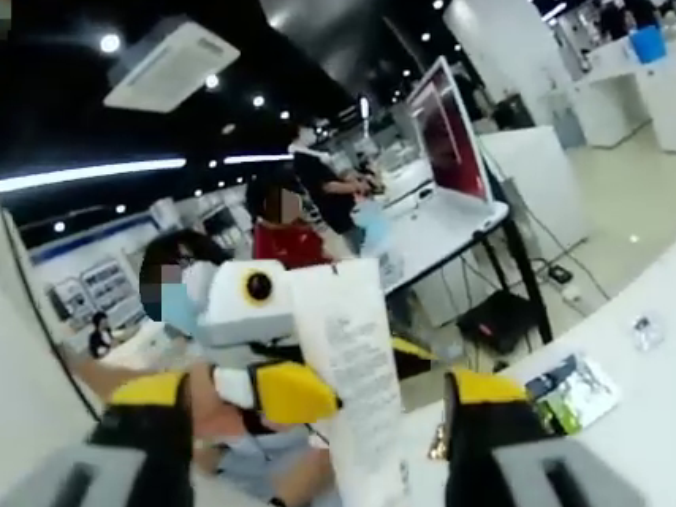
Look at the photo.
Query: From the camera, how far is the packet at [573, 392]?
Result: The depth is 11.8 in.
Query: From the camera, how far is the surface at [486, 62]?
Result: The depth is 140.5 in.
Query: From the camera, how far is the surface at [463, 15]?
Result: The depth is 130.4 in.
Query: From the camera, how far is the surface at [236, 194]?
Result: The depth is 207.8 in.
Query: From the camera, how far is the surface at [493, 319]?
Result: The depth is 59.6 in.
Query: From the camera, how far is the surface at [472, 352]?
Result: The depth is 60.3 in.
